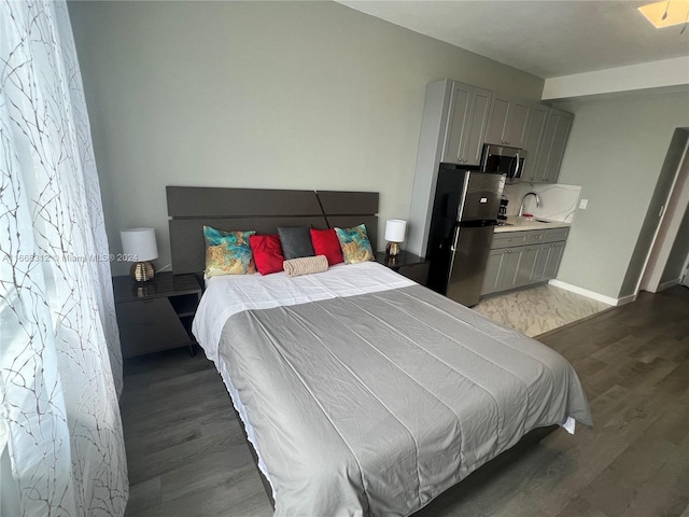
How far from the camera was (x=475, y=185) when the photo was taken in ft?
10.3

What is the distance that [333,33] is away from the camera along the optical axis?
2.64 m

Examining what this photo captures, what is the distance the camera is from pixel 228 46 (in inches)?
90.8

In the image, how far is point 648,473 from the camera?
1.68 m

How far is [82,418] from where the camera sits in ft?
3.67

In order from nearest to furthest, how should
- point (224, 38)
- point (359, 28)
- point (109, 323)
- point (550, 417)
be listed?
point (550, 417) → point (109, 323) → point (224, 38) → point (359, 28)

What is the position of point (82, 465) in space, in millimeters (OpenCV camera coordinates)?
(-933, 738, 1090)

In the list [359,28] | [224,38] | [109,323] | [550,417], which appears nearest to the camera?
[550,417]

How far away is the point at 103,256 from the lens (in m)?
1.82

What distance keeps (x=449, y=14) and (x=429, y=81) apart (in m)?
0.62

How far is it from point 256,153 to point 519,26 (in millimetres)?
2550

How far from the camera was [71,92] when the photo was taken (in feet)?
5.01

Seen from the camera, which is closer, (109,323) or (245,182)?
(109,323)

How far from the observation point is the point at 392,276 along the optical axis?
8.65 feet

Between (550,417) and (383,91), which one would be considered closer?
(550,417)

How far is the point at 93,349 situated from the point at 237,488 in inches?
36.3

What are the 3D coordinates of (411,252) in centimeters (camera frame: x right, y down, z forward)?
(78, -7, 354)

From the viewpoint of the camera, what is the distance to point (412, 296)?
7.30ft

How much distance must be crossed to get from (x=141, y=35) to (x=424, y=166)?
2593 mm

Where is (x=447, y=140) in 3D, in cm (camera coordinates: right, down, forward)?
(105, -120, 312)

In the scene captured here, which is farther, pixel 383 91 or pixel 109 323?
pixel 383 91

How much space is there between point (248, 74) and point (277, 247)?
4.53 feet

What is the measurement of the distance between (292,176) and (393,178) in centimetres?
116
